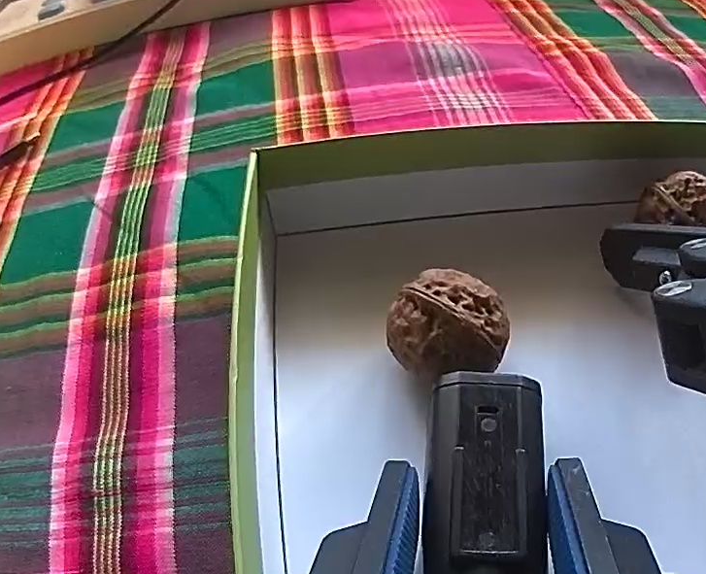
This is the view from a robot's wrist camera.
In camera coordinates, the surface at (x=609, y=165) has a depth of 178 mm.
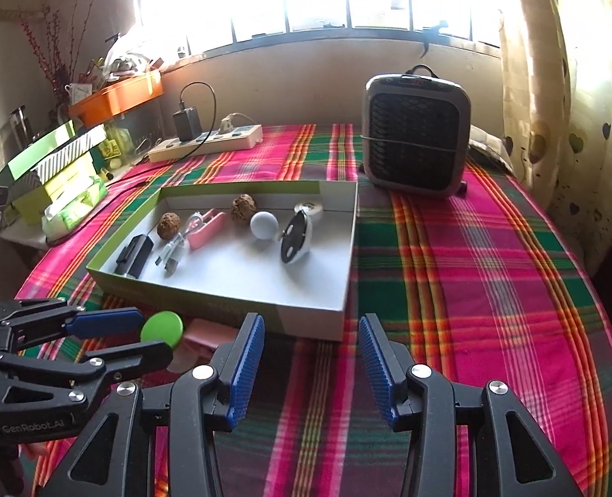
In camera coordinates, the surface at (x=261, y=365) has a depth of 161 mm.
